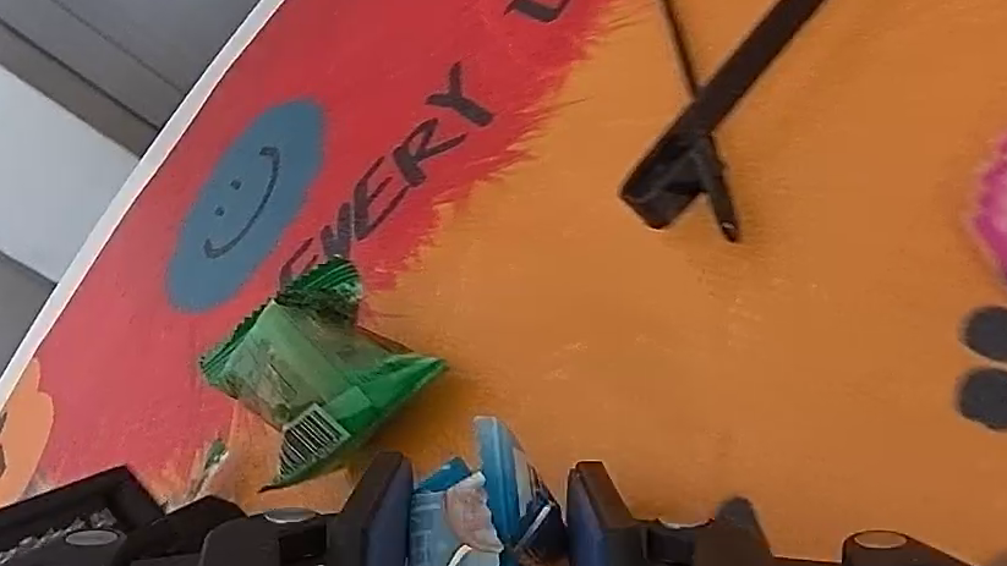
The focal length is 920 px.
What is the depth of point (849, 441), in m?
0.15
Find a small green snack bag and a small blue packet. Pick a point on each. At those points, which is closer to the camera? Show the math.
Small green snack bag: at (300, 360), depth ≈ 21.2 cm
Small blue packet: at (483, 536), depth ≈ 12.4 cm
Compare the depths: 12.4 < 21.2
Closer to the camera: small blue packet
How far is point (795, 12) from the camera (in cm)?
18.8
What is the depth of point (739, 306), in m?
0.18
